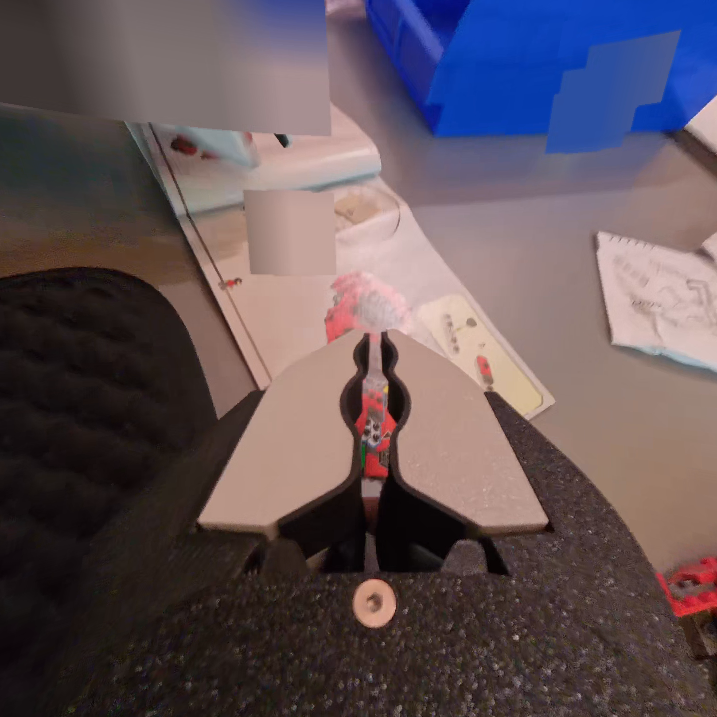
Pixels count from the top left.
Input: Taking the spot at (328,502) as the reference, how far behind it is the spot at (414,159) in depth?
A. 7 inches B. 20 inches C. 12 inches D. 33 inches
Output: A
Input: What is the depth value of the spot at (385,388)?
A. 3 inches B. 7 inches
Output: B
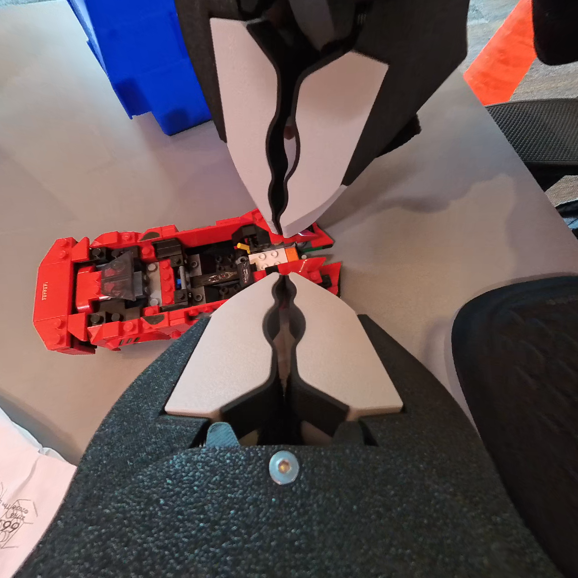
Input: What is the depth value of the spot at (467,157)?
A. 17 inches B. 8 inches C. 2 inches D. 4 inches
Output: B
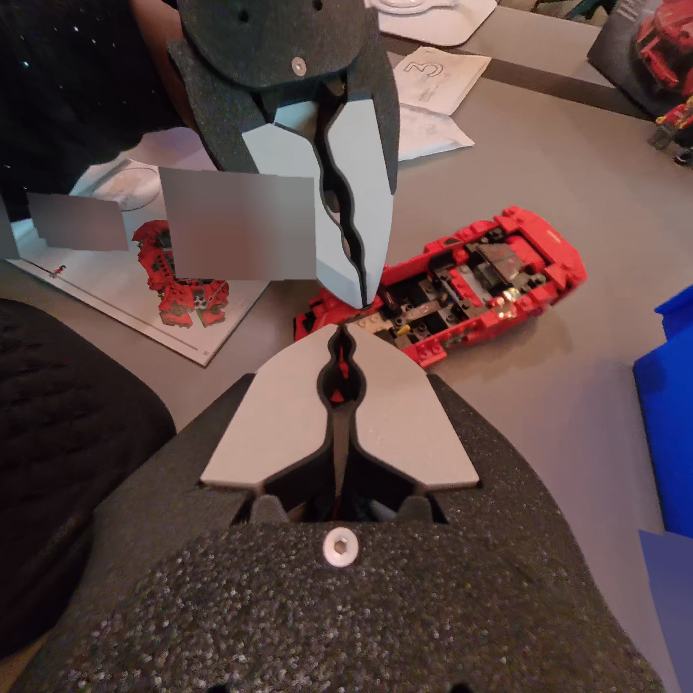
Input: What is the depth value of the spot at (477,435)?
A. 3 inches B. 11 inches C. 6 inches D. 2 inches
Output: A
